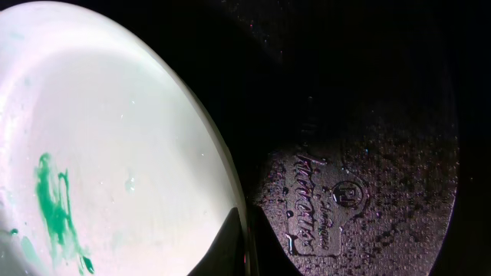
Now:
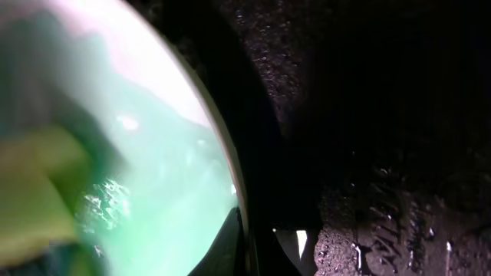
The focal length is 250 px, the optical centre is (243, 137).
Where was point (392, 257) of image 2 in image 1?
[310, 240]
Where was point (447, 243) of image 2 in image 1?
[339, 227]
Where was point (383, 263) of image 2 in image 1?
[305, 245]
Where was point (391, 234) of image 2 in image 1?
[309, 225]
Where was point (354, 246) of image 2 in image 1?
[287, 236]
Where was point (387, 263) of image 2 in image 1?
[307, 245]
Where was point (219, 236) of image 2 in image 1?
on the gripper
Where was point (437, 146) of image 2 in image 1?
[330, 168]
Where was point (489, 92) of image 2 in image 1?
[352, 138]
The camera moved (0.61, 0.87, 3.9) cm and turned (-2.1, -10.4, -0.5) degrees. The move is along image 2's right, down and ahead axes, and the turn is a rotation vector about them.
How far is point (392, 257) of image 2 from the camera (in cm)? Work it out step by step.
In image 1: (310, 240)
Lens distortion: small
Without the rotation = (310, 240) rotated by (2.1, 10.4, 0.5) degrees = (359, 237)
Shift in x = 359 − 392 = -33 px
Pixels from centre = 359 − 243 = 116 px
Depth = (focal length × move right − pixels from centre × move ahead) ÷ shift = (250 × 0.61 − 116 × 3.9) ÷ (-33) = (152.5 − 452.4) ÷ (-33) = -299.9 ÷ (-33) = 9.1 cm
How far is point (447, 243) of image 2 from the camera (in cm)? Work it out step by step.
In image 1: (339, 227)
Lens distortion: small
Without the rotation = (339, 227) rotated by (2.1, 10.4, 0.5) degrees = (393, 226)
Shift in x = 393 − 447 = -54 px
Pixels from centre = 393 − 243 = 150 px
Depth = (focal length × move right − pixels from centre × move ahead) ÷ shift = (250 × 0.61 − 150 × 3.9) ÷ (-54) = (152.5 − 585) ÷ (-54) = -432.5 ÷ (-54) = 8.0 cm
